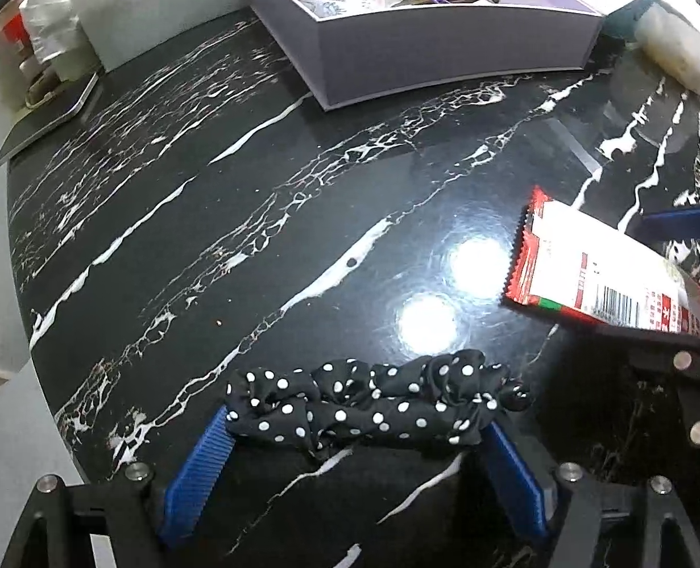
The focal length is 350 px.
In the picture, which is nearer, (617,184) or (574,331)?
(574,331)

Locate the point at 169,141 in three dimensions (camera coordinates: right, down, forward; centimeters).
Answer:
(-11.1, -8.9, 18.5)

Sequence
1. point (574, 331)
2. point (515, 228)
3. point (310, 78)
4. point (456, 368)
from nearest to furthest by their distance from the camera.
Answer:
point (456, 368) < point (574, 331) < point (515, 228) < point (310, 78)

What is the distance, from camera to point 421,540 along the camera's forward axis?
0.100 m

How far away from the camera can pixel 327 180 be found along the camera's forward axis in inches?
6.37

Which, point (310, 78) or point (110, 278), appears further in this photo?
point (310, 78)

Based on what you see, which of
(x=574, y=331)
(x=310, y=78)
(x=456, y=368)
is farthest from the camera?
(x=310, y=78)

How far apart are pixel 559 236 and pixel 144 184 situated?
0.711 feet

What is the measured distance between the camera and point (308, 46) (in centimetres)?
15.9

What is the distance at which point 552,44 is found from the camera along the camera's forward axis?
6.86 inches

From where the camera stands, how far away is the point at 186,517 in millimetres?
64

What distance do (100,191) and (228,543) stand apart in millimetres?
206

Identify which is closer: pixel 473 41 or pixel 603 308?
pixel 603 308

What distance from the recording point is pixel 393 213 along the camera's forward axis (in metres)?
0.152

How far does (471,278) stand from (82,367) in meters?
0.186

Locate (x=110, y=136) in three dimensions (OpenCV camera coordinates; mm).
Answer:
(-175, -111, 197)

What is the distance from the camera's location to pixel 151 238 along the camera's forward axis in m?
0.156

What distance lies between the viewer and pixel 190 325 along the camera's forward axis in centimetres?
13.7

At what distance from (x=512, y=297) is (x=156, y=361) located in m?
0.150

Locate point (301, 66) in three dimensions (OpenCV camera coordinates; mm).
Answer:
(-31, -138, 190)

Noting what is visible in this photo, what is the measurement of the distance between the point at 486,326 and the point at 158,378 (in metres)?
0.136

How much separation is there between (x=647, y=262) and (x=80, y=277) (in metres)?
0.297

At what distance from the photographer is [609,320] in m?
0.119
